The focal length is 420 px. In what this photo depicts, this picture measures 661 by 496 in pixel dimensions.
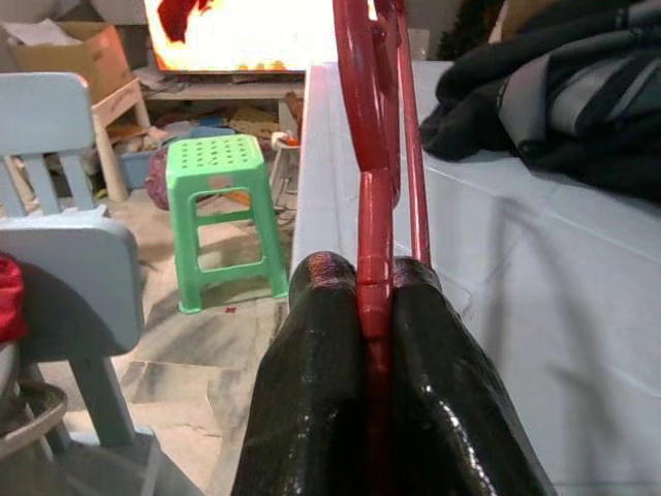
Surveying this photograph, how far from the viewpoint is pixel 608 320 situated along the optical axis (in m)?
0.210

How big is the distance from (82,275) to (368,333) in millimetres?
499

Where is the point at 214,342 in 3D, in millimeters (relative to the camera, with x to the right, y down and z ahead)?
(-321, 255, 1124)

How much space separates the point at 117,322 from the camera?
50.9 cm

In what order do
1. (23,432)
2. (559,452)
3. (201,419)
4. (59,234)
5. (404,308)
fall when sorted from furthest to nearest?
(201,419), (59,234), (23,432), (559,452), (404,308)

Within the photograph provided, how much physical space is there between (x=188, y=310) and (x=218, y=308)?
0.283ft

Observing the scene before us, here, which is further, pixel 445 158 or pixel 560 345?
pixel 445 158

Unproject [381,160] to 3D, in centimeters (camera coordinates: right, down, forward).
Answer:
(1.0, -1.7, 8.1)

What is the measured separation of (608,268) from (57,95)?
3.895 ft

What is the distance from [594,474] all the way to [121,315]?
1.649ft

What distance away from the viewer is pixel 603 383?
17.8 centimetres

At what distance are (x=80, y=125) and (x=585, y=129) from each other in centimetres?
112.8

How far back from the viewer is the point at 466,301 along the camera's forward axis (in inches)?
8.59

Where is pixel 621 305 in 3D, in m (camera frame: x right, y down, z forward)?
(0.154, 0.030, 0.219)

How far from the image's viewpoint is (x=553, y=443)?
0.511ft

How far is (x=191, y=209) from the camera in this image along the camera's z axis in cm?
106.7

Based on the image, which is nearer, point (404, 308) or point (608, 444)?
point (404, 308)

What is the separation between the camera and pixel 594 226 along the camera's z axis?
0.927 feet

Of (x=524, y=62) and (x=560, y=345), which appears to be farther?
(x=524, y=62)

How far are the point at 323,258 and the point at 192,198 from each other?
1.028 metres

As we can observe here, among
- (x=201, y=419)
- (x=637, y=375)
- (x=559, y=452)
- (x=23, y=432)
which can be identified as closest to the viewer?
(x=559, y=452)

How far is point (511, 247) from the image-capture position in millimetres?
259

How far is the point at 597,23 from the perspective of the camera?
0.342 meters
